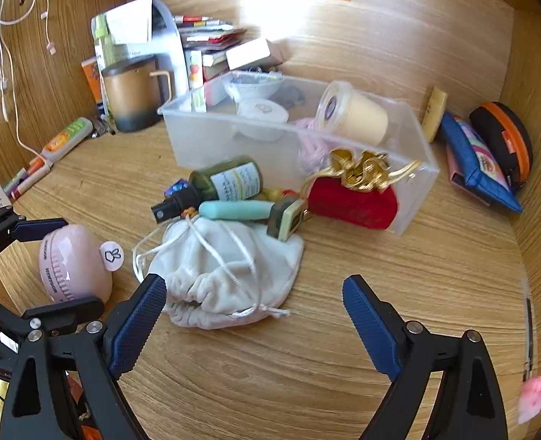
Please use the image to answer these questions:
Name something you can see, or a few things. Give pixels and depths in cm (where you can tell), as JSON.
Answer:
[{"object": "white drawstring pouch", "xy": [226, 271], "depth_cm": 12.3}, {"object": "mint tube", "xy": [238, 210], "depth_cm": 16.0}, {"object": "dark green spray bottle", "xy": [219, 186], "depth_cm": 17.1}, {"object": "red velvet pouch", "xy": [353, 201], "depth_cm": 16.0}, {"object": "clear plastic bin", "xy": [188, 128]}]

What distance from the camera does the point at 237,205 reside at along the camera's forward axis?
16.1cm

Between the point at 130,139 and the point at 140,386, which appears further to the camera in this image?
the point at 130,139

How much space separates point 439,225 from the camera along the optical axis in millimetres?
212

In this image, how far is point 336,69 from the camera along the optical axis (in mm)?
341

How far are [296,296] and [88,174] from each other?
294 mm

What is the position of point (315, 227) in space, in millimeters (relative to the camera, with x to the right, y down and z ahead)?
(39, 6, 204)

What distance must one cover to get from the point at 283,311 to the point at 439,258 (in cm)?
16.1

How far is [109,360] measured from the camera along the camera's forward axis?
51 millimetres

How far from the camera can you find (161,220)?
0.154m

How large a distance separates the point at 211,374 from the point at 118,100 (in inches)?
14.34

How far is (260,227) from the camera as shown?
0.180 meters

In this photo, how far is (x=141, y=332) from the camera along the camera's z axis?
0.245 ft

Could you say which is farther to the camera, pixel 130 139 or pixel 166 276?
pixel 130 139

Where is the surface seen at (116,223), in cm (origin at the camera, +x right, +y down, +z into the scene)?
(-14.7, 0.4, 19.3)

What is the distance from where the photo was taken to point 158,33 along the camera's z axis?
0.804 feet

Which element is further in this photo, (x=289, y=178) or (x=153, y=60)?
(x=153, y=60)

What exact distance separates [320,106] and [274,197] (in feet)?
0.437
